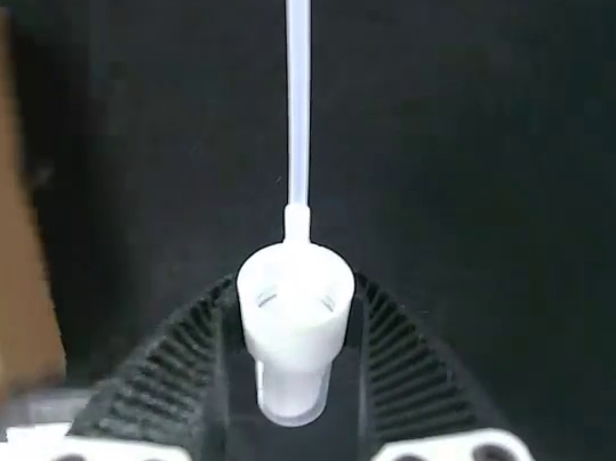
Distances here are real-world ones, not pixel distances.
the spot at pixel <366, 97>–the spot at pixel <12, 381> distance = 17.4 cm
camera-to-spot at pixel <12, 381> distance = 18.8 cm
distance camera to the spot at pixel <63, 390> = 20.9 cm
